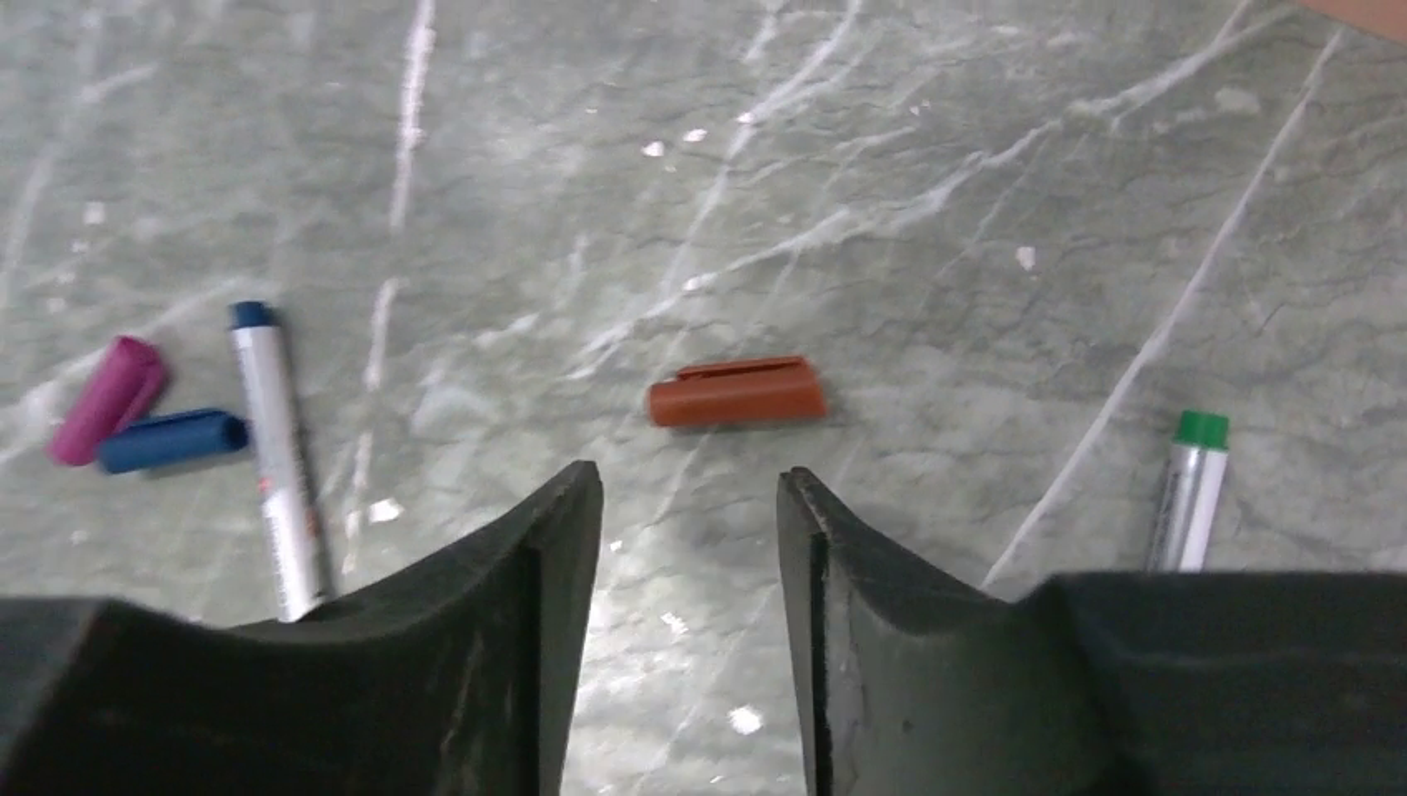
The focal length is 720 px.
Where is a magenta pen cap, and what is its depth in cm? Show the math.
Position in the image: (120, 393)
Edges: (74, 464), (150, 345)
Size in the image = √((150 − 74)² + (464 − 345)²) = 141 px
Real size ≈ 4.1 cm
Depth = focal length × real size ÷ size in the image = 720 × 4.1 ÷ 141 = 20.9 cm
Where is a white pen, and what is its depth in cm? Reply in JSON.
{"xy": [291, 518], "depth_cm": 19.6}
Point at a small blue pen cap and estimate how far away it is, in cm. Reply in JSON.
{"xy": [251, 314], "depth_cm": 19.6}
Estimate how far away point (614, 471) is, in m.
0.185
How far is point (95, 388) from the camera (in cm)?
20.4
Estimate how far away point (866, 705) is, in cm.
6.6
